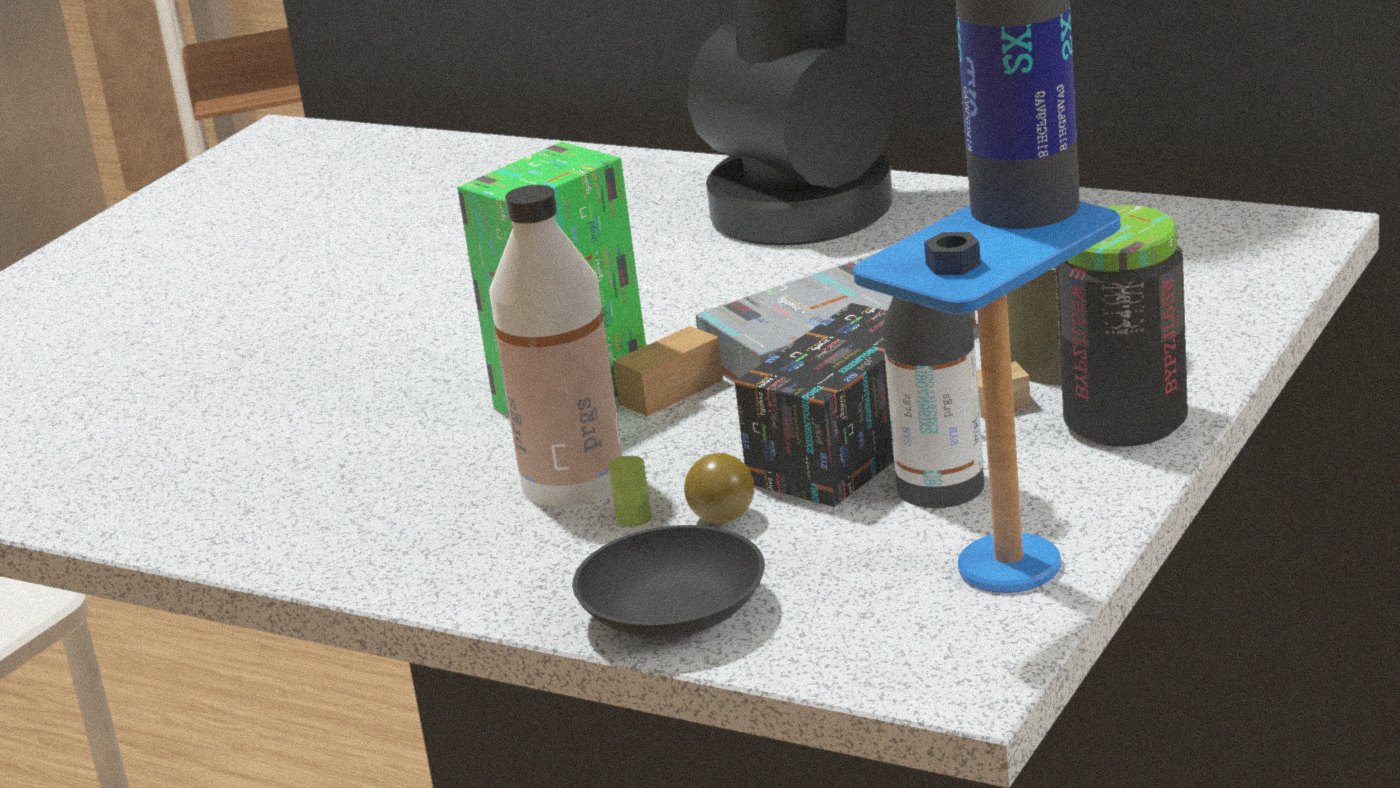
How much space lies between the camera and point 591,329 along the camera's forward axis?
1553 mm

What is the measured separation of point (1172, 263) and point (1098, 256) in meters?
0.048

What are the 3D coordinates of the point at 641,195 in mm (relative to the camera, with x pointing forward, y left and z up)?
(2047, 47, 159)

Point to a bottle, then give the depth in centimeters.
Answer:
(933, 405), 150.6 centimeters

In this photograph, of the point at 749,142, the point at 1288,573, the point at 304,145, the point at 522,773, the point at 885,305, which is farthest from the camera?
the point at 522,773

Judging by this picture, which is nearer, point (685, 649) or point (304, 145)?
point (685, 649)

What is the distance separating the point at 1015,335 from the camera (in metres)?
1.668

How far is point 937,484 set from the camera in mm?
1530

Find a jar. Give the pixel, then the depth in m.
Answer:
(1124, 333), 1.539 m

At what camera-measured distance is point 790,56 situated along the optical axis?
74.16 inches

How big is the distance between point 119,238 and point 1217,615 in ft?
3.169

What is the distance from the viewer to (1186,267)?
1.807m

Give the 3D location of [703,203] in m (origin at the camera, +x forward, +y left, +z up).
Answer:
(2.017, -0.003, 0.150)

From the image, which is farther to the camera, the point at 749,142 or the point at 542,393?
the point at 749,142

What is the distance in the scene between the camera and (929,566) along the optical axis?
1.477 meters

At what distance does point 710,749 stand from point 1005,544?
110.2 centimetres

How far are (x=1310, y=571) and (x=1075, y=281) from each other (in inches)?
25.60

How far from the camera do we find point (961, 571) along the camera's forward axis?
4.779 ft

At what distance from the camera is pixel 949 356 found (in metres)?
1.494
